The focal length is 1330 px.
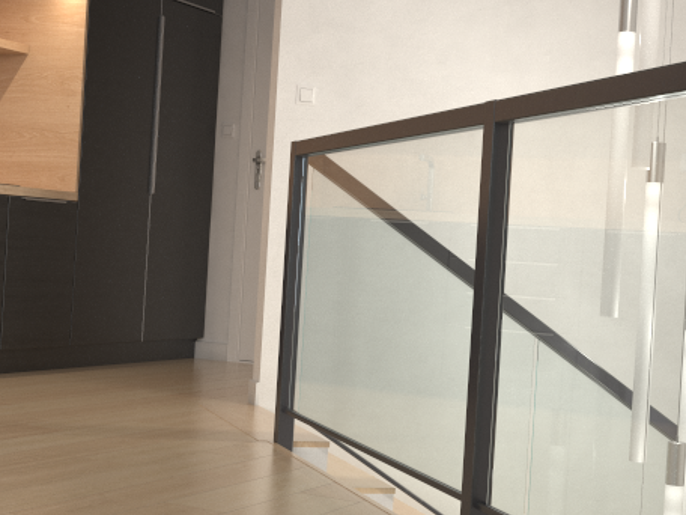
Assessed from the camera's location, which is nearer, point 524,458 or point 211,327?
point 524,458

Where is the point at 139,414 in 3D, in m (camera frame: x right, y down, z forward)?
(-0.75, 0.58, 4.89)

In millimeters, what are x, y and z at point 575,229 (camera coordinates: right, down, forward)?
(450, -54, 2623)

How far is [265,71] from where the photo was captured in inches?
285

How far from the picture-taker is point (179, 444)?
4238 mm

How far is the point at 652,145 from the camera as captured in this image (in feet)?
7.80

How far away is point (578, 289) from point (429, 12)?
318cm

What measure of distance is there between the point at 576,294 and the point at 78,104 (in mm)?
4138

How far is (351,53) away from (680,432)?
3466 millimetres

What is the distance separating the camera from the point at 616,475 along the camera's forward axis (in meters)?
2.43

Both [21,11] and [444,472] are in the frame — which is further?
[21,11]

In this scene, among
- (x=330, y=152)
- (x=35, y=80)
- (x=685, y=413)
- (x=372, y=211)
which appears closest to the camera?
(x=685, y=413)

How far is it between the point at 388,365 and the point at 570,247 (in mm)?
1006

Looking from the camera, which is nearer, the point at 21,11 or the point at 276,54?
the point at 276,54

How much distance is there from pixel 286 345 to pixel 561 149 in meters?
1.89

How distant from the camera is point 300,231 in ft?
14.4

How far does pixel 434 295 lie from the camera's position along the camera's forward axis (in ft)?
10.7

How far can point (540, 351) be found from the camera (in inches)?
108

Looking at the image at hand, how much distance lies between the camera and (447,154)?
3.24 metres

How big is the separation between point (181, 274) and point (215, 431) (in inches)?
104

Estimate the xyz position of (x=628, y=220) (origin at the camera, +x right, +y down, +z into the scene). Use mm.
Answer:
(512, -67, 2440)

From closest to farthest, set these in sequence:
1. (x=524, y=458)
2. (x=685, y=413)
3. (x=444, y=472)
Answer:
1. (x=685, y=413)
2. (x=524, y=458)
3. (x=444, y=472)

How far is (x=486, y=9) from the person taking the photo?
223 inches
